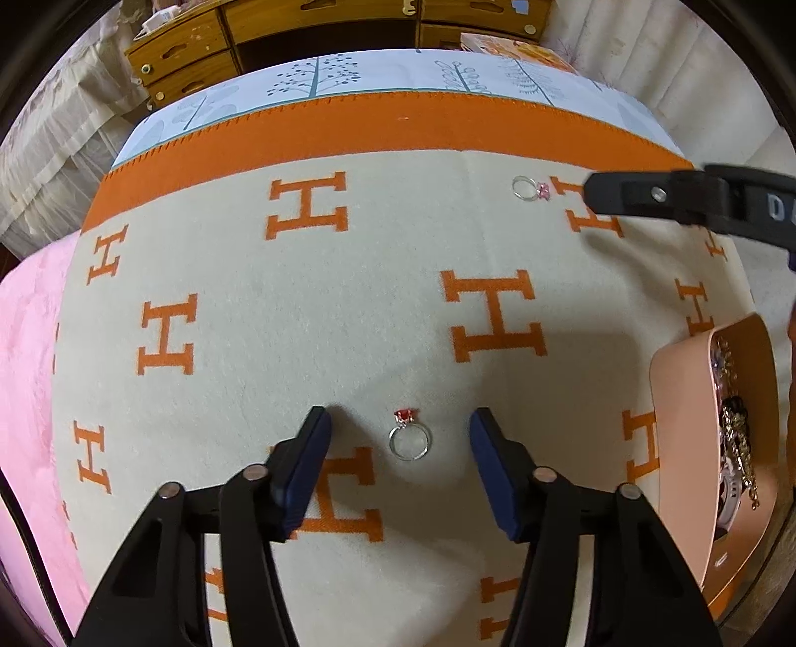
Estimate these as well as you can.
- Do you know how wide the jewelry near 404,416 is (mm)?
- 17 millimetres
